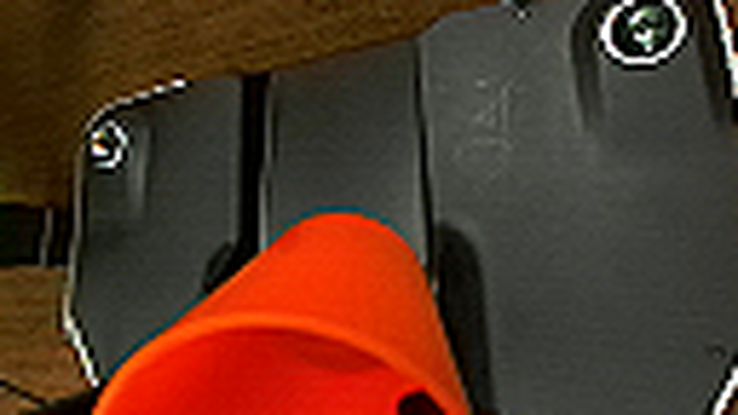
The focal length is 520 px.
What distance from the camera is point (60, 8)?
849 millimetres

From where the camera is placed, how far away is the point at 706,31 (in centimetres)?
36.7

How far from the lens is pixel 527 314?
1.288ft

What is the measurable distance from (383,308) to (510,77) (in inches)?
13.87

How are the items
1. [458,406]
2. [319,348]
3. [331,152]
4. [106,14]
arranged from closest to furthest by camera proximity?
[458,406]
[319,348]
[331,152]
[106,14]

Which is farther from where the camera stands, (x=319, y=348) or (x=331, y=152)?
(x=331, y=152)

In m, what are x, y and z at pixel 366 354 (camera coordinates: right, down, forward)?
(-0.001, 0.042, 0.152)

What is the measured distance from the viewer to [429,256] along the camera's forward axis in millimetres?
440

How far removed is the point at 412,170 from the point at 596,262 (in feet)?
0.574

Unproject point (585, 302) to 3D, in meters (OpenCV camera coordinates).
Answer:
(0.156, 0.069, 0.382)

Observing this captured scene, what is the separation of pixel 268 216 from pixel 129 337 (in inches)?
7.69

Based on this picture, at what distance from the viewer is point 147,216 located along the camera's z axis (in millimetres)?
567

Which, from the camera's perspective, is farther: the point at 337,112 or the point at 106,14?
the point at 106,14

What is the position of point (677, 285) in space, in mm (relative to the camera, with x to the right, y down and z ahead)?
(210, 53, 361)

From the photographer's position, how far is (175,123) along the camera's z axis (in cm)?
57.0

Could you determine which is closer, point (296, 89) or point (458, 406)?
point (458, 406)

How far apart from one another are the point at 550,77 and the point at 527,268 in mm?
151

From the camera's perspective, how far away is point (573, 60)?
1.324 ft

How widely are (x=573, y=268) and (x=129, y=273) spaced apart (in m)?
0.447

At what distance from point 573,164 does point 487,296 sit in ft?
0.395

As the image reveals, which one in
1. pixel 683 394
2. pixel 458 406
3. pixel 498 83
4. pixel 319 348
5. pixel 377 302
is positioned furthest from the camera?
pixel 498 83

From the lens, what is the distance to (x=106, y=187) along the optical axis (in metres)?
0.595

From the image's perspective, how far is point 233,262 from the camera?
0.516m
